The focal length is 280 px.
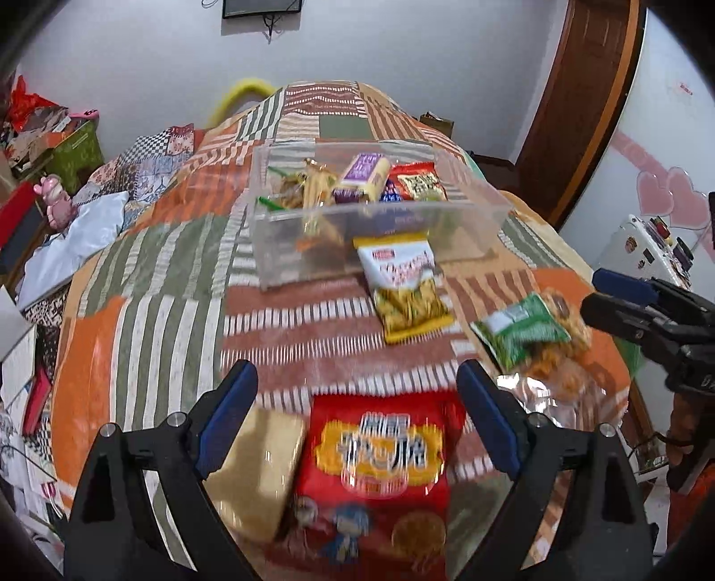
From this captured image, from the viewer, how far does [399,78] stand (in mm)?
1321

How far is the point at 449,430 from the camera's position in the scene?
0.123 m

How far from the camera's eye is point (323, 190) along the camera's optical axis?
9.27 inches

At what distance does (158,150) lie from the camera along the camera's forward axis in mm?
689

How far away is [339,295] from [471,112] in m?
2.090

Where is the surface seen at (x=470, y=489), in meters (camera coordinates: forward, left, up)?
(0.117, -0.064, -0.115)

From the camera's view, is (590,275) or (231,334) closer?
(231,334)

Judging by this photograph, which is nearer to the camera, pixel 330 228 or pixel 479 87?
pixel 330 228

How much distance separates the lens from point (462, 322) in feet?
0.735

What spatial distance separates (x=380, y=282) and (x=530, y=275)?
19.1 centimetres

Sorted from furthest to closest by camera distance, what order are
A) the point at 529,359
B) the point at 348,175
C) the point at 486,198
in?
the point at 486,198
the point at 348,175
the point at 529,359

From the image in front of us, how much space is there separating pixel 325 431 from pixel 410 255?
15.3 centimetres

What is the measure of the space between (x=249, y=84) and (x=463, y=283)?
1566 millimetres

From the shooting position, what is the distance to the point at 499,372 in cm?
17.9

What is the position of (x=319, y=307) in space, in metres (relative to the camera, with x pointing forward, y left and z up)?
(0.219, 0.032, -0.015)

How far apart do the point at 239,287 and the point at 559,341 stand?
27.9 cm

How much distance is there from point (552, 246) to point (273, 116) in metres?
0.612

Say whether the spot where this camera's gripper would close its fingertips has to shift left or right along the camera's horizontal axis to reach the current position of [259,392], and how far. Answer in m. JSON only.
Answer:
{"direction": "left", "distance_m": 0.067}

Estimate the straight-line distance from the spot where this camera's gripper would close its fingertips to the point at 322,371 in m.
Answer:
0.062

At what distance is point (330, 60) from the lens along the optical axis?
1.137m

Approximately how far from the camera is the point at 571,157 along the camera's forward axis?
139.0 centimetres

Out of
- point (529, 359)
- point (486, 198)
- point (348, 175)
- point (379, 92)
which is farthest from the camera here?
point (379, 92)

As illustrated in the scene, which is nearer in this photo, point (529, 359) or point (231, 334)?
point (529, 359)

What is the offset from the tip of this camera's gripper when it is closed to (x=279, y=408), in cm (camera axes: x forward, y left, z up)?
(3.4, 5.2, -4.4)

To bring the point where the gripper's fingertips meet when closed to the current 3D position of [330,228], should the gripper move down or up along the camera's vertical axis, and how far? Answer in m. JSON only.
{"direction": "up", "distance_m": 0.081}

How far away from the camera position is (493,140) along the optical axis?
1858 millimetres

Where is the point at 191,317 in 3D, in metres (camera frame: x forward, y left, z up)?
(0.204, 0.144, -0.024)
